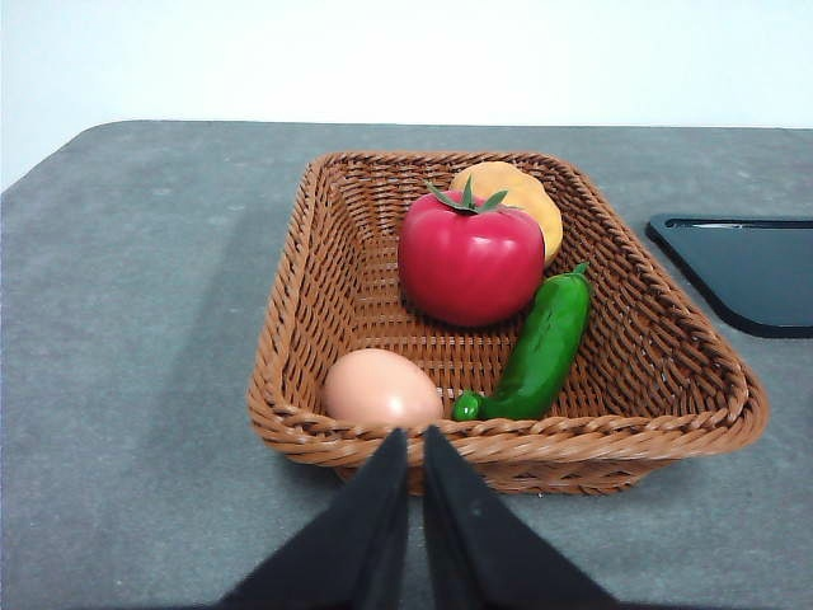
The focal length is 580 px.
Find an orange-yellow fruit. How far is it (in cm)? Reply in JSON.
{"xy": [521, 196], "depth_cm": 36.0}
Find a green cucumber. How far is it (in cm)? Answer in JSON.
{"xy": [540, 345], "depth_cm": 28.8}
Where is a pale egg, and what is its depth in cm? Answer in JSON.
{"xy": [382, 388], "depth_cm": 24.7}
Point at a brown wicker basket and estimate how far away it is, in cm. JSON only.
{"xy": [294, 306], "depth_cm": 26.3}
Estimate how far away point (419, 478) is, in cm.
21.2
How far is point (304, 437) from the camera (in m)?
0.20
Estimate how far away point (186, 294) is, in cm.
38.1
